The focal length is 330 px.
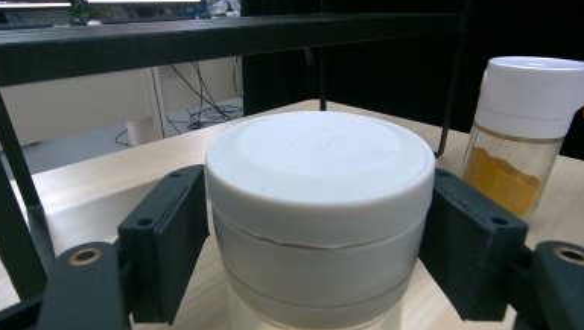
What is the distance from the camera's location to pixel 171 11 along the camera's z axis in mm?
1620

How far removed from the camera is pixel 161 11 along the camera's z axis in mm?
1593

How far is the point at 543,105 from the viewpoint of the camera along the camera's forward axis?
240 mm

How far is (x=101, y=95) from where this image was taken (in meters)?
1.22

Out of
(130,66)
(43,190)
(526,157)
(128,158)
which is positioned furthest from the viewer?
(128,158)

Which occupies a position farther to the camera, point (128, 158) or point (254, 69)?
point (254, 69)

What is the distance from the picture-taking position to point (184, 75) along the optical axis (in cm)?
143.0

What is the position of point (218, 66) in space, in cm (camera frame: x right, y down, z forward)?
(-35.0, -46.8, 154.7)

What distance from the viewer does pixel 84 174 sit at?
1.255 feet

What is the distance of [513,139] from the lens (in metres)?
0.26

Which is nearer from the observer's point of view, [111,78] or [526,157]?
[526,157]

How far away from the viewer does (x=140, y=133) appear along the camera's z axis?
1.44 metres

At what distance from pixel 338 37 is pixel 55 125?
1272 mm

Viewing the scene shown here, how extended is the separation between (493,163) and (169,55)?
25.9 centimetres

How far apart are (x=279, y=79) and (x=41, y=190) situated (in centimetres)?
125.3

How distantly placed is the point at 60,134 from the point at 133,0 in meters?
0.73

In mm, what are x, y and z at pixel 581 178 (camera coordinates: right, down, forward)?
(347, 16, 407)

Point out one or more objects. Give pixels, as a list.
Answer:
- lid (320, 180)
